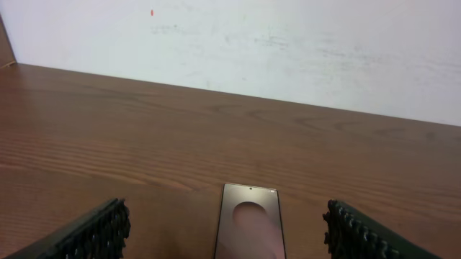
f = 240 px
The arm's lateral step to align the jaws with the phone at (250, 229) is 2 cm right.
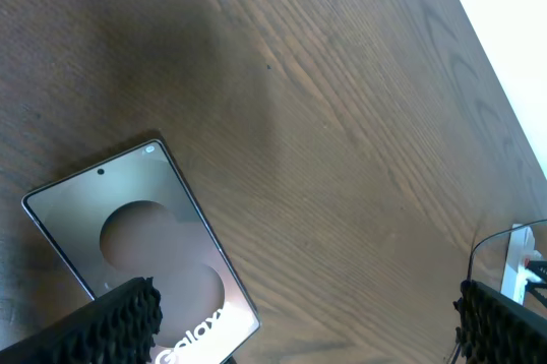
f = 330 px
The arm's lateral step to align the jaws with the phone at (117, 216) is 12 cm left.
